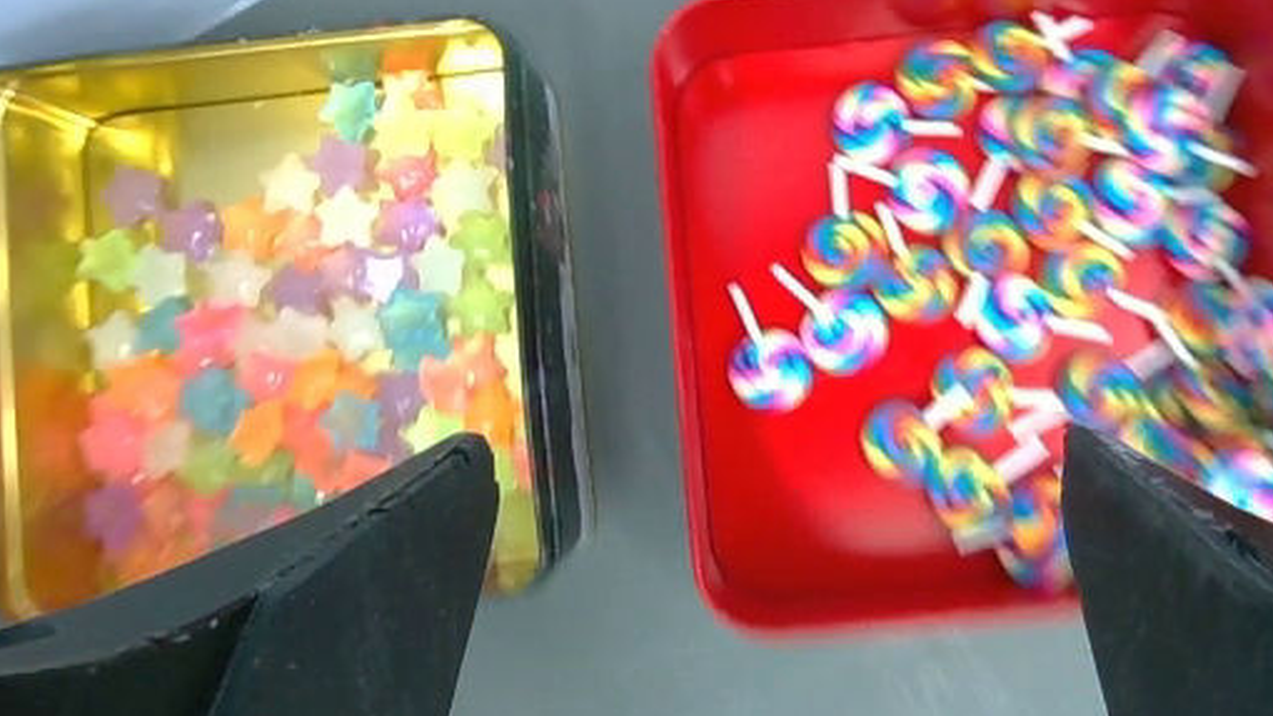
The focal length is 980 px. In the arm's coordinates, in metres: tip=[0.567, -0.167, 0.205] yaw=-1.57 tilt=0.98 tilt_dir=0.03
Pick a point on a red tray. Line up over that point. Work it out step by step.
Red tray: pixel (812, 542)
Going straight down, the gripper lands at: (806, 446)
Offset right in the image ≈ 0.002 m
Offset up in the image ≈ -0.031 m
Image right, in the arm's axes = (cos(yaw), sin(yaw)) = (cos(-1.57), sin(-1.57)) = (0.001, -1.000)
Image up, in the arm's axes = (-sin(yaw), cos(yaw)) = (1.000, 0.001)
Move = offset right · image right + offset up · image up = 0.002 · (0.001, -1.000) + (-0.031) · (1.000, 0.001) = (-0.031, -0.002) m
Target = tip + move = (0.567, -0.167) + (-0.031, -0.002) = (0.536, -0.169) m
Length of the move = √((-0.031)² + (-0.002)²) = 0.031 m
Lined up before moving (within 0.02 m)? 0.031 ≥ 0.02, so no
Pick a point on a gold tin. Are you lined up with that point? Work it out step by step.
Gold tin: pixel (200, 116)
Going straight down, the gripper lands at: (806, 446)
Offset right in the image ≈ -0.210 m
Offset up in the image ≈ 0.115 m
Image right, in the arm's axes = (cos(yaw), sin(yaw)) = (cos(-1.57), sin(-1.57)) = (0.001, -1.000)
Image up, in the arm's axes = (-sin(yaw), cos(yaw)) = (1.000, 0.001)
Move = offset right · image right + offset up · image up = -0.210 · (0.001, -1.000) + 0.115 · (1.000, 0.001) = (0.115, 0.210) m
Target = tip + move = (0.567, -0.167) + (0.115, 0.210) = (0.682, 0.043) m
Length of the move = √(0.115² + 0.210²) = 0.239 m
Lined up (within 0.02 m)? 0.239 ≥ 0.02, so no
